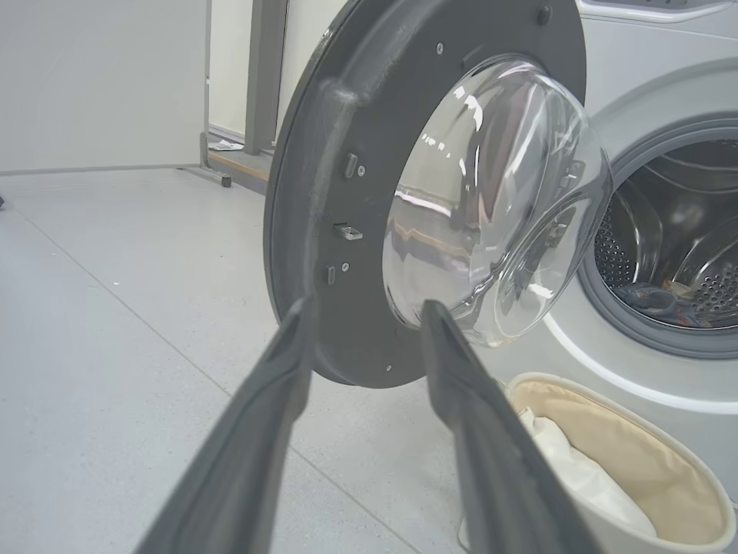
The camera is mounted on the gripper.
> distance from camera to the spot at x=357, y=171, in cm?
26.0 centimetres
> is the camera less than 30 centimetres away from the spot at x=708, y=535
No
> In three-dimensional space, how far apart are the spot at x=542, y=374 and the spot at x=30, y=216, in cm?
167.5 centimetres
